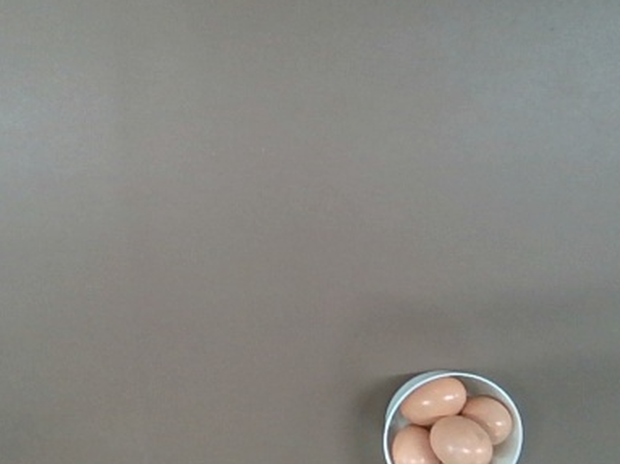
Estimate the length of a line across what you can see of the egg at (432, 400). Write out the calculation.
Real size ≈ 5.7 cm
Edges: (401, 413), (463, 389)
Apparent size = sqrt((463 - 401)^2 + (413 - 389)^2) = 66 px
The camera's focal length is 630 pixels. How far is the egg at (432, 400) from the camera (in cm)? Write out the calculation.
Depth = focal length * real size / apparent size = 630 * 5.7 / 66 = 54.4 cm
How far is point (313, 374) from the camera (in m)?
0.57
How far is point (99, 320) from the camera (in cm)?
57.3
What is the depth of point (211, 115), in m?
0.55
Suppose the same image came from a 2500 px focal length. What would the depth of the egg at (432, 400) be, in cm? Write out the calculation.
Depth = focal length * real size / apparent size = 2500 * 5.7 / 66 = 215.9 cm
